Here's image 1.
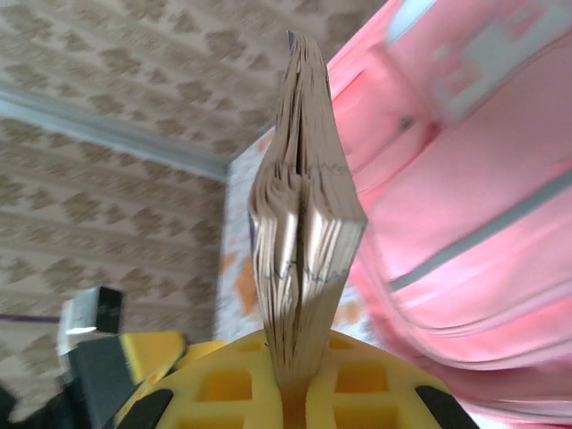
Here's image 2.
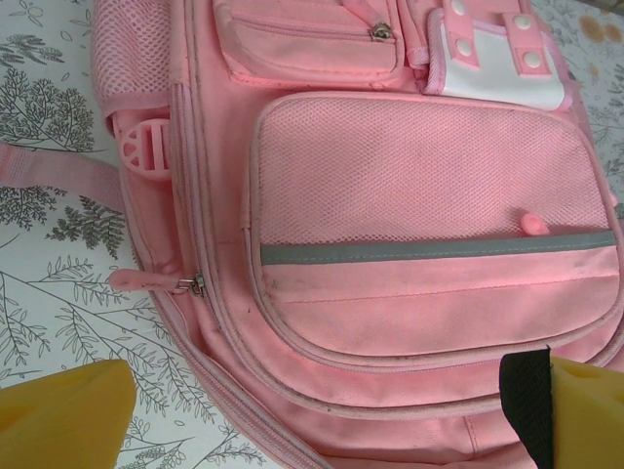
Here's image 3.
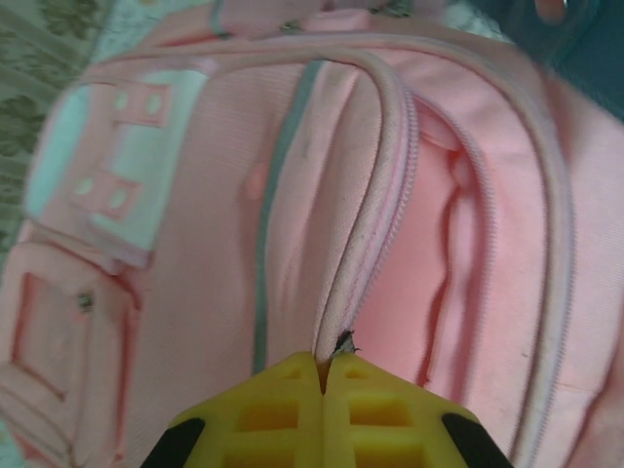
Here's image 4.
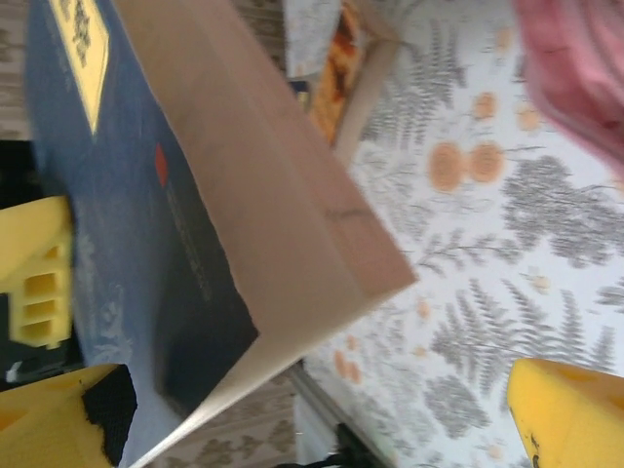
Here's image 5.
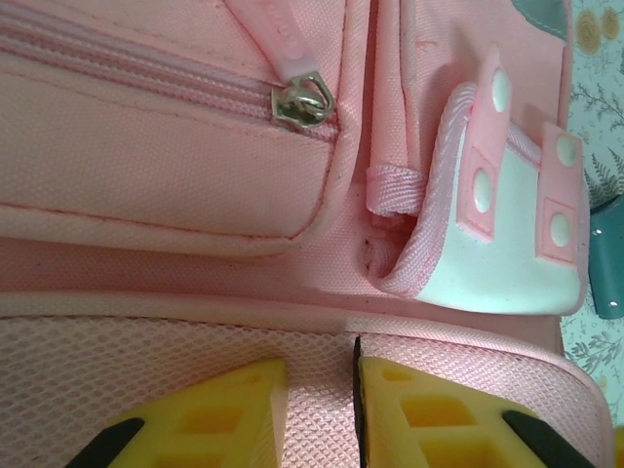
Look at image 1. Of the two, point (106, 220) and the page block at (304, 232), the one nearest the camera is the page block at (304, 232).
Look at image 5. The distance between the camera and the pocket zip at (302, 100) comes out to 95 millimeters.
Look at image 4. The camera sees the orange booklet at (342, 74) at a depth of 401 millimeters.
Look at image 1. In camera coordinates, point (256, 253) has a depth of 60 millimeters.
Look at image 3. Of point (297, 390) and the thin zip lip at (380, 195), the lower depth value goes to point (297, 390).
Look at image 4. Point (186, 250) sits 78 millimeters from the camera.
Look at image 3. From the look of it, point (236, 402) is 69 millimeters from the camera.
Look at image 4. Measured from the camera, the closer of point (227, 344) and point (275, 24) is point (227, 344).
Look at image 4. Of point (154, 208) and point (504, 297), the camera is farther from point (504, 297).
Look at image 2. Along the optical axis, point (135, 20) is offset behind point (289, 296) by 33 millimeters.
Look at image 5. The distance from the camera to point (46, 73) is 77 millimeters.
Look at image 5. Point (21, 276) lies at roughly 78 millimeters from the camera.
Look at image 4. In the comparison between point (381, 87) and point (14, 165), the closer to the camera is point (14, 165).
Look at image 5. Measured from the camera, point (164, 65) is 85 millimeters away.
